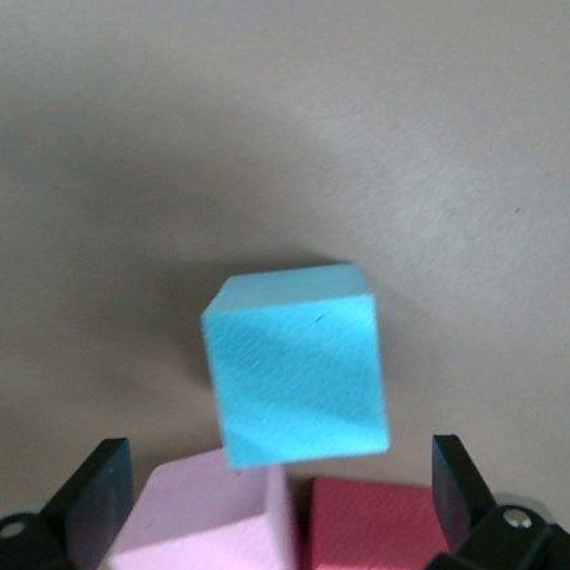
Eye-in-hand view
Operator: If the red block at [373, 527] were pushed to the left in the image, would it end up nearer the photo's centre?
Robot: Yes.
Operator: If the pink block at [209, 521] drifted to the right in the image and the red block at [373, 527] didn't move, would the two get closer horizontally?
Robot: Yes.
